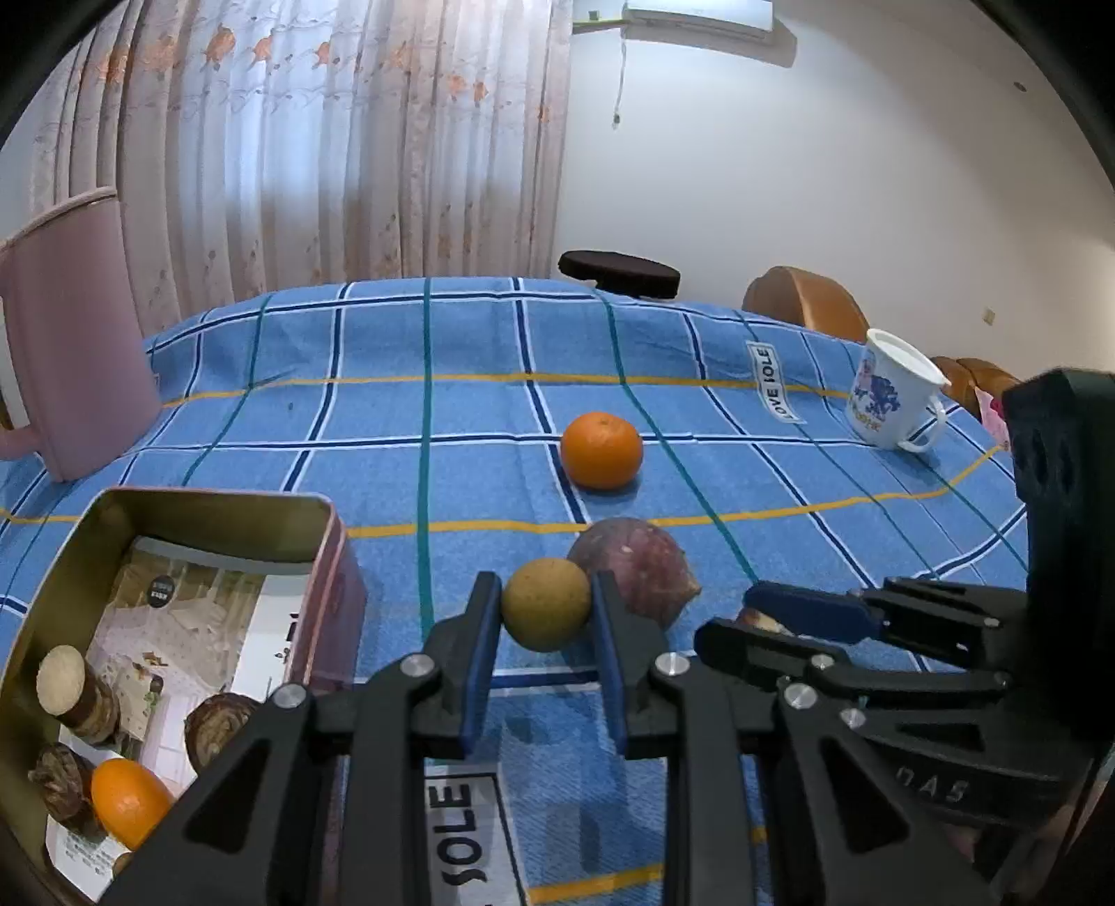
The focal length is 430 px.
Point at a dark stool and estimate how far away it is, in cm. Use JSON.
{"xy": [619, 269], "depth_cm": 180.0}
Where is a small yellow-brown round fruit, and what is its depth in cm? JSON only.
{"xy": [546, 603], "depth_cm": 10.8}
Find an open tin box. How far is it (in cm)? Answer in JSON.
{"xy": [210, 509], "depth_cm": 14.1}
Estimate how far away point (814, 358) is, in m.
0.379
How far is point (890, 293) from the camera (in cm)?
171.0
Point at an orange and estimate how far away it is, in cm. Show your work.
Location: (601, 450)
Edges: (559, 449), (643, 454)
Apparent size = √((643 − 559)² + (454 − 449)²) = 84 px
Actual size ≈ 4.7 cm
Distance from the camera = focal length × actual size ÷ apparent size = 430 × 4.7 ÷ 84 = 24.1 cm
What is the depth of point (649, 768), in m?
0.118
